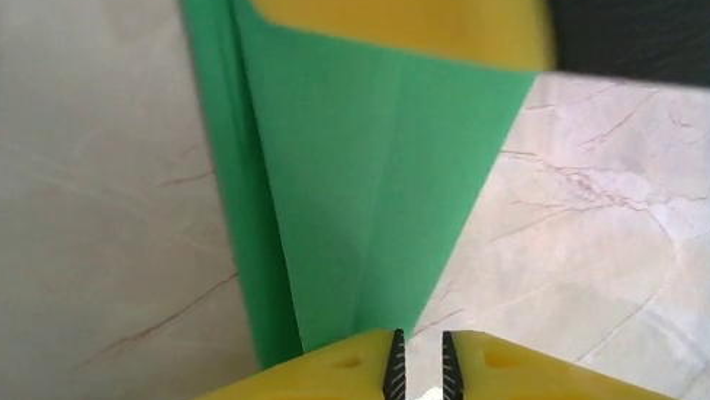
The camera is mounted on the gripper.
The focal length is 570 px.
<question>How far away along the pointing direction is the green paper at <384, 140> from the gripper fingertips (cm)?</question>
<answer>1.6 centimeters</answer>
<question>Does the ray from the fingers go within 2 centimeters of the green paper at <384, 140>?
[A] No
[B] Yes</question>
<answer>A</answer>
